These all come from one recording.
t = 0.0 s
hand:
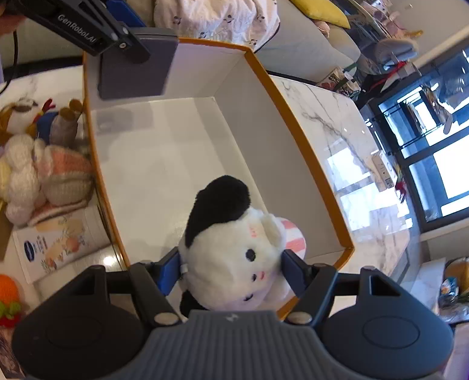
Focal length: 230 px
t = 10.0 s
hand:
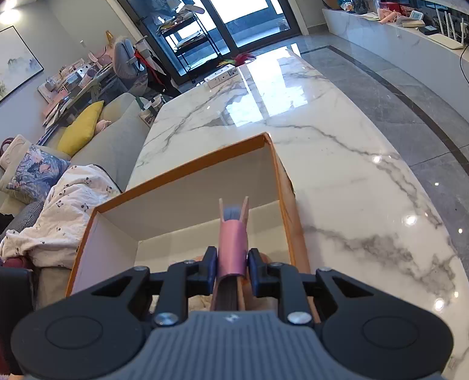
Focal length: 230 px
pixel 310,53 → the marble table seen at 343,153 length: 1829 millimeters
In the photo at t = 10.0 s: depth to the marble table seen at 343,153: 318 millimeters
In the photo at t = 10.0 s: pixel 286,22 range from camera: 2163 millimeters
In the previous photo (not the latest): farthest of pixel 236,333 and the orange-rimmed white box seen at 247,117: The orange-rimmed white box seen at 247,117
